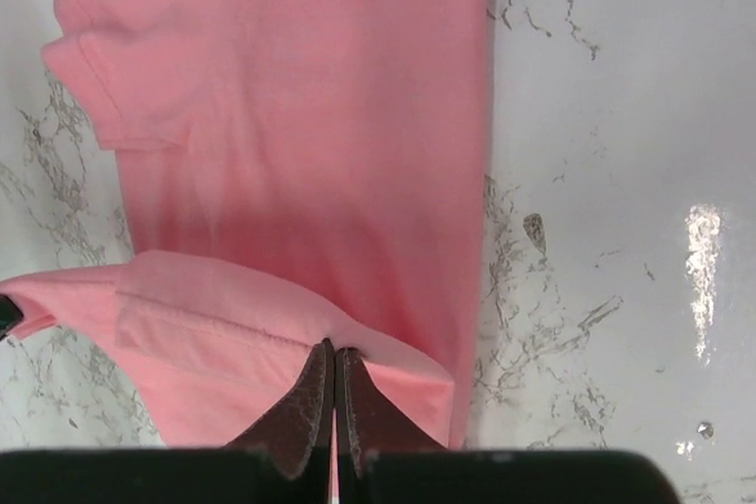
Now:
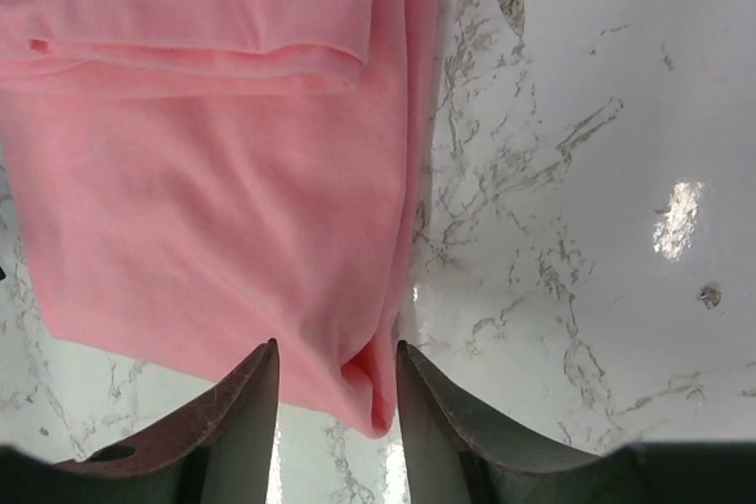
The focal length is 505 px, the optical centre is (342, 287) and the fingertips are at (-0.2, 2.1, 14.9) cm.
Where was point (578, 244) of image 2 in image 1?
[602, 391]
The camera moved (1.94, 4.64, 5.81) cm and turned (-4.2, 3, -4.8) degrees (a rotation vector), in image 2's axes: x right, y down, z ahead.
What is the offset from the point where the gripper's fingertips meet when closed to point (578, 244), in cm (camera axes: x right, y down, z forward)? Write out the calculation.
Match in image 1: (602, 391)
Lens distortion: small
Corrected for the turn = (602, 391) rotated by (4.2, -3, 4.8) degrees = (559, 370)
Shift in y = 370 − 244 = 126 px
Pixels from centre = 370 − 287 = 83 px
Depth = (focal length × move down − pixels from centre × move ahead) ÷ shift = (505 × 4.64 − 83 × 5.81) ÷ 126 = (2343.2 − 482.23) ÷ 126 = 1860.97 ÷ 126 = 14.8 cm
Right of the camera = (x − centre x) × depth ÷ focal length = (578 − 342) × 14.8 ÷ 505 = 6.9 cm
Down from the camera = (y − centre y) × depth ÷ focal length = (244 − 287) × 14.8 ÷ 505 = -1.3 cm
Offset = (right, down, depth) − fingertips = (6.9, -1.3, 14.8) − (-0.2, 2.1, 14.9) = (7.1, -3.4, -0.1) cm
Between the fingers? no
